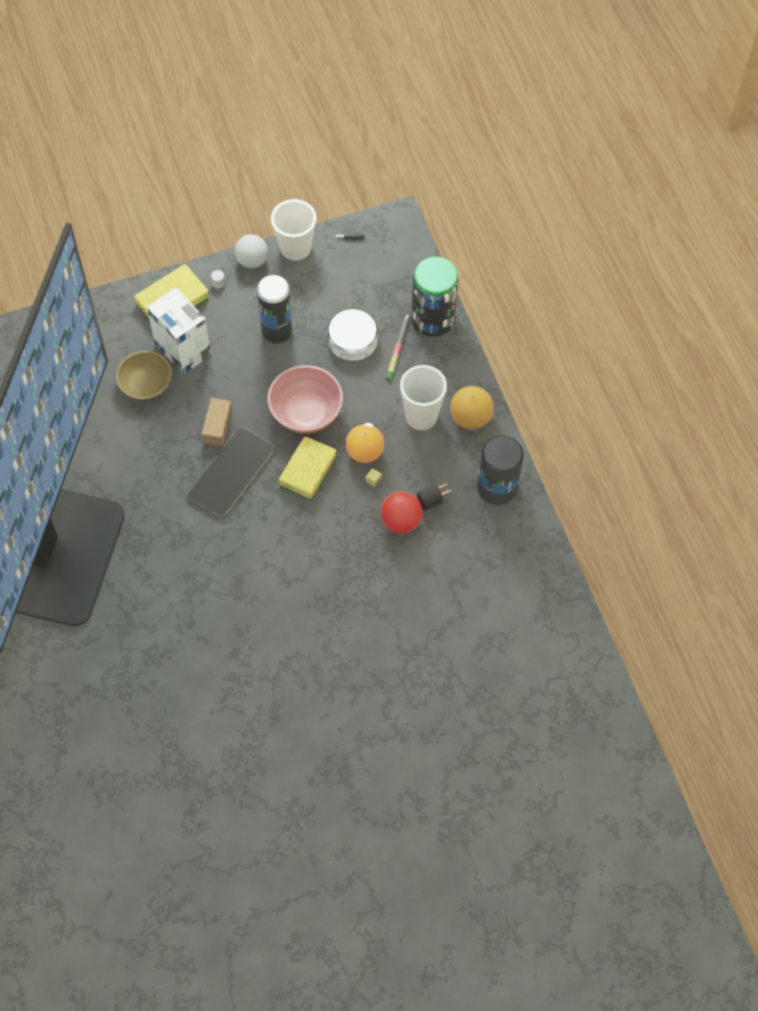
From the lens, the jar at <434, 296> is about 2.72 meters away.
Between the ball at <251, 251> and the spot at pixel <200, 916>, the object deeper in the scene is the ball at <251, 251>.
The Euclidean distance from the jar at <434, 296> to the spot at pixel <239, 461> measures 0.42 meters.
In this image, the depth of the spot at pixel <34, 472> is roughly 2.42 meters.
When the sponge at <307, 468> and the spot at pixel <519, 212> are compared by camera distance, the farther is the spot at pixel <519, 212>.
